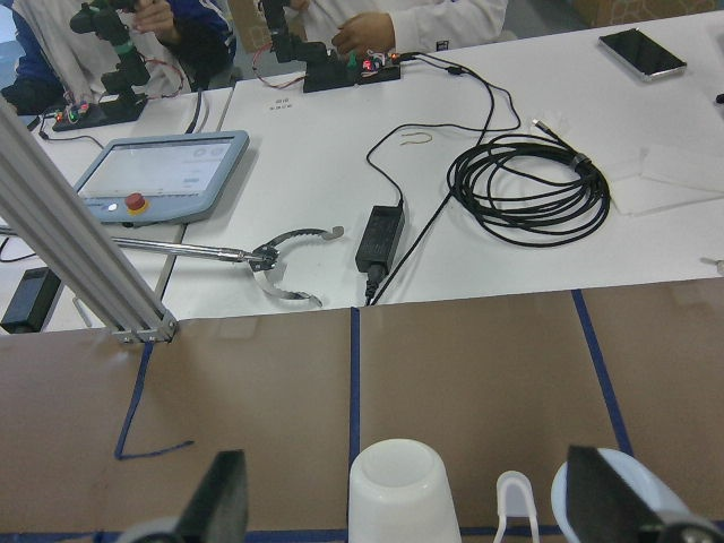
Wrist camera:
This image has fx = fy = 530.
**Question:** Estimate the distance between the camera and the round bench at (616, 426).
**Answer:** I don't see the round bench anywhere in the frame.

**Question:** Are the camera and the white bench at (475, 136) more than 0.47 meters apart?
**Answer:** yes

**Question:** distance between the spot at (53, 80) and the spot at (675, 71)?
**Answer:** approx. 1.484 meters

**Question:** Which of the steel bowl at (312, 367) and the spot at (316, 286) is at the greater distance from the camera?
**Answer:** I can't spot any steel bowl.

